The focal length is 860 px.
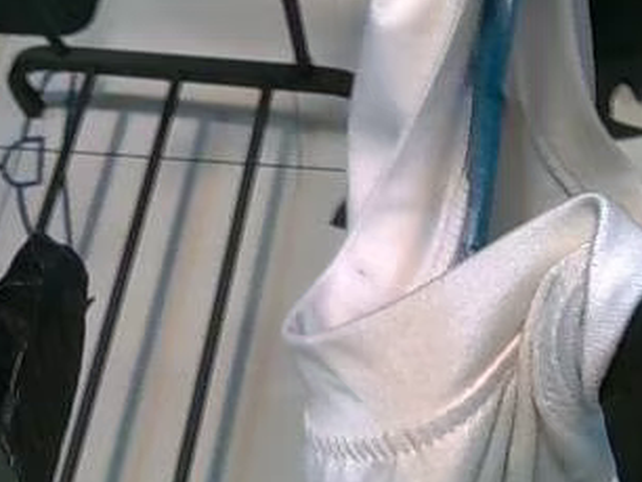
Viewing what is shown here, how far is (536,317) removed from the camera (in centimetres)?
10.3

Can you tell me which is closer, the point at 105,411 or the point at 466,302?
the point at 466,302

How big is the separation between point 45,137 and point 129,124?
11.4 centimetres

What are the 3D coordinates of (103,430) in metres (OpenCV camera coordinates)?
(-0.245, 0.213, 0.941)

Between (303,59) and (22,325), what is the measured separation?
90.5 cm

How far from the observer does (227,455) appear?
3.072 ft

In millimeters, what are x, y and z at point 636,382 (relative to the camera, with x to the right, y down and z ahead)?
(32, 14, 91)

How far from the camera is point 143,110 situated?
1.100 metres

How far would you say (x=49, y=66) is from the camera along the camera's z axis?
1.002 m

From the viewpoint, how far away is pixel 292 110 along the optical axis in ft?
3.661

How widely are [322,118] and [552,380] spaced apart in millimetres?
1026

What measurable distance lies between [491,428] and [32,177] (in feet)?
3.399

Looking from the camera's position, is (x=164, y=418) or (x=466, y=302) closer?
(x=466, y=302)

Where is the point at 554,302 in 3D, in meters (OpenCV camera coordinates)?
(0.026, 0.007, 0.100)

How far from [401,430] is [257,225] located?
37.09 inches

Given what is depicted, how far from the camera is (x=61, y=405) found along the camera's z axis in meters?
0.089

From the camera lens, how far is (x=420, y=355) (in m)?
0.110

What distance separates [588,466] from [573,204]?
35 millimetres

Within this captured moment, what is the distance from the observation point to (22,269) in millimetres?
88

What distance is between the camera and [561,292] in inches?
3.94
